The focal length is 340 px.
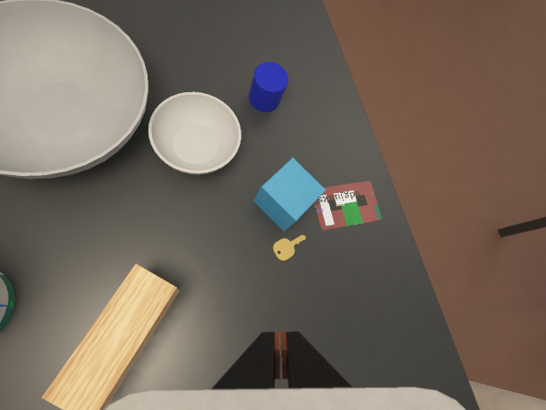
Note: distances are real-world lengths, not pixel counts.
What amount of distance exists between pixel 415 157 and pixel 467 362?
904mm

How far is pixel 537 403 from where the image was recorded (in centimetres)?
43.2

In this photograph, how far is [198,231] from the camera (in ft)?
1.239

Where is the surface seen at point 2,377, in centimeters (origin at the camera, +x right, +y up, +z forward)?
(-24.2, -15.4, 30.1)

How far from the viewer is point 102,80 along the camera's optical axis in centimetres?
39.4

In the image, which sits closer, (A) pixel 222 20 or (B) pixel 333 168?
(B) pixel 333 168

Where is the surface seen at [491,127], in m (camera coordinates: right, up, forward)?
(1.156, 0.408, 1.774)

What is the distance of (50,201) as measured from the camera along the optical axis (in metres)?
0.352

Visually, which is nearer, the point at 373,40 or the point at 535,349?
the point at 535,349

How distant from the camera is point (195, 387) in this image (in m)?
0.333

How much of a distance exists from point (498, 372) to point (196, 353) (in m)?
1.542

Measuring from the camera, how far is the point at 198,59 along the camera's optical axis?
0.443 meters

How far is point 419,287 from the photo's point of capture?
0.418 metres

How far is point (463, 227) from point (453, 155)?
0.369 metres

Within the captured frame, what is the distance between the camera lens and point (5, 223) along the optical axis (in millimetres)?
337

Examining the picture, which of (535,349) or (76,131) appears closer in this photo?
(76,131)

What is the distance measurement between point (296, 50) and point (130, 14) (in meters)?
0.226

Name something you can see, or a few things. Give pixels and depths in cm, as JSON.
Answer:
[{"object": "cube", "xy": [288, 194], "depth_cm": 35.9}, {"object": "key", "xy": [286, 248], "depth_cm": 39.1}, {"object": "cylinder", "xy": [268, 86], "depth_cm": 39.9}, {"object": "block", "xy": [113, 343], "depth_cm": 27.5}, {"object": "card", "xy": [347, 206], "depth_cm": 42.8}, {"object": "bowl", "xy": [194, 132], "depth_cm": 40.7}]
